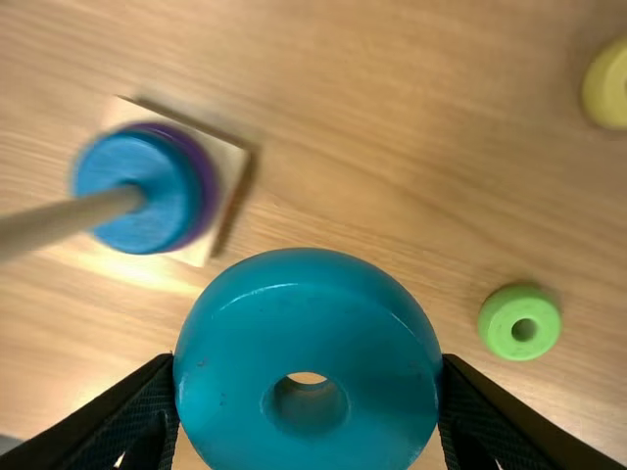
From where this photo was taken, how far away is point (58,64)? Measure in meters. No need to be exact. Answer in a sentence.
The camera is separated from point (58,64) by 0.24 meters.
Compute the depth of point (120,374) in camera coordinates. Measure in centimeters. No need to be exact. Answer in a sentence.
The depth of point (120,374) is 30 centimeters.
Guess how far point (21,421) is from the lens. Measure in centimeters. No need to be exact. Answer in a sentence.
Point (21,421) appears at a camera distance of 32 centimeters.
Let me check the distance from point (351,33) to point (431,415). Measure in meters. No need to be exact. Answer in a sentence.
The distance separating point (351,33) and point (431,415) is roughly 0.22 meters.
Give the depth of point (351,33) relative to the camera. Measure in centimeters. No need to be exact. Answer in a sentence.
The camera is separated from point (351,33) by 23 centimeters.
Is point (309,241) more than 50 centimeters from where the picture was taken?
no
